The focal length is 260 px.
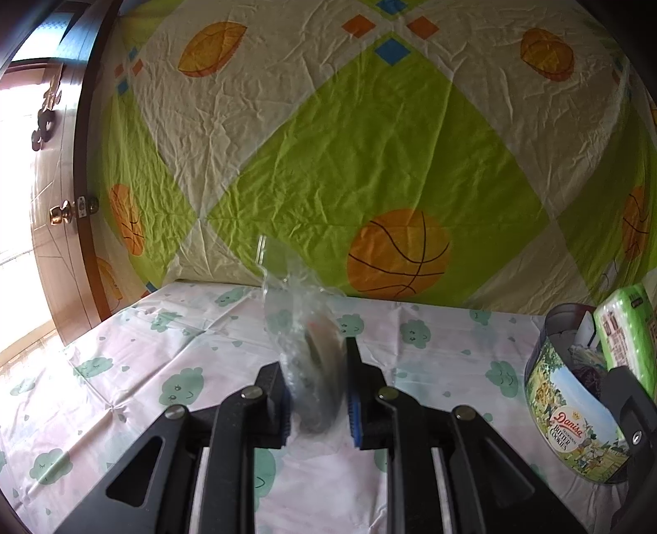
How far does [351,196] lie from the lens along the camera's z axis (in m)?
0.322

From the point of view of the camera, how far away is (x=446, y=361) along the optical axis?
0.839 feet

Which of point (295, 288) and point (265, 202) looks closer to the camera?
point (295, 288)

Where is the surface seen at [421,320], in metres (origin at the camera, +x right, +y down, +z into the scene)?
(0.135, 0.076, 0.345)

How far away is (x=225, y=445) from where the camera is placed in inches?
1.97

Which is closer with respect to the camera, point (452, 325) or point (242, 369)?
point (242, 369)

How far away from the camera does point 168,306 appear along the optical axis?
14.60 inches

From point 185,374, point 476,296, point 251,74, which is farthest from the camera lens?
point 476,296

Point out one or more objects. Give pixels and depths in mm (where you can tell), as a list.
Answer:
- tin (567,416)
- cloud-print tablecloth (132,371): 212 mm
- brass knob (64,213)
- tissue pack (626,325)
- clear plastic bag (304,325)

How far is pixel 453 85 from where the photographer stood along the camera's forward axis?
23.9 cm

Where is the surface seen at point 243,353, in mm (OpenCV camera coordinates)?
(-99, 99, 270)

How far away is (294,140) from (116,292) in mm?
695

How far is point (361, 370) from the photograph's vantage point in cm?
9.2

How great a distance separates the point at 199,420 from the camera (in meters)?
0.065

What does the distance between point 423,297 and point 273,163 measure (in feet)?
0.982

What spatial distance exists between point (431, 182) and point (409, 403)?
0.946 ft

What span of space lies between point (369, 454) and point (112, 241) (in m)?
0.750

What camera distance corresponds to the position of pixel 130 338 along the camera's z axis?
0.897 ft
